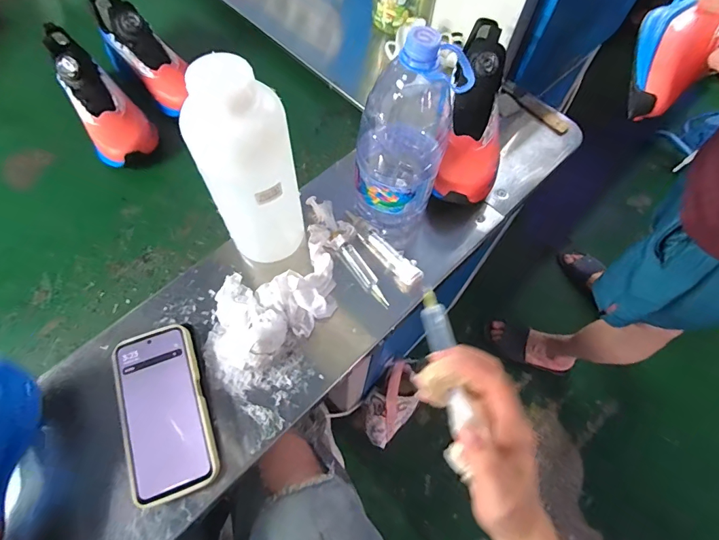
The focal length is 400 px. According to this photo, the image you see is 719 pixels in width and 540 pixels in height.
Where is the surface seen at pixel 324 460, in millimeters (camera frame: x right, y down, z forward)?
(-44, 240, 504)

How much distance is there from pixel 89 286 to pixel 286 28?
31.73 inches

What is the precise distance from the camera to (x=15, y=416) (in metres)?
0.379

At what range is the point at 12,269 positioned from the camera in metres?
0.544

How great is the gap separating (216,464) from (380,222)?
0.347 m

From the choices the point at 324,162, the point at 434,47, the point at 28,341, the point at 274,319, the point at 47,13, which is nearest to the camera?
the point at 434,47

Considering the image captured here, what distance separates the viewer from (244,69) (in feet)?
1.071

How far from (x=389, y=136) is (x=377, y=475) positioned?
96.2 cm

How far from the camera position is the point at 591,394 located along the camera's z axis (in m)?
1.192

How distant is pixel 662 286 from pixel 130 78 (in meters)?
0.918

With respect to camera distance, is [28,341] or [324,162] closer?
[28,341]

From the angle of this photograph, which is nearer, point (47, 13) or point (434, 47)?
point (434, 47)

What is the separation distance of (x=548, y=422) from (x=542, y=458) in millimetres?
104

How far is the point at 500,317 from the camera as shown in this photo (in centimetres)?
130.2

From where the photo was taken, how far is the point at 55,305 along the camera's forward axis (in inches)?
20.62

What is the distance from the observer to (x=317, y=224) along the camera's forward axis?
0.536 metres

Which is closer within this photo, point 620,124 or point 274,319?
point 274,319

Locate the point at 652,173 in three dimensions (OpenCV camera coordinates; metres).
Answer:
(1.097, -0.361, 1.504)

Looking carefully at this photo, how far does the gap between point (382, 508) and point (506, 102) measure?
1.011 metres

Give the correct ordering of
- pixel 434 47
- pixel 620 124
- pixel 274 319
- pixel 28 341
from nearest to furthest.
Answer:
pixel 434 47
pixel 274 319
pixel 28 341
pixel 620 124

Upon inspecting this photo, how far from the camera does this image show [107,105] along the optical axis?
1.979 feet

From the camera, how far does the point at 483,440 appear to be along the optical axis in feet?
0.848

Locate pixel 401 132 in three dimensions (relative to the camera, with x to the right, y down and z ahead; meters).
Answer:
(0.046, -0.149, 0.433)
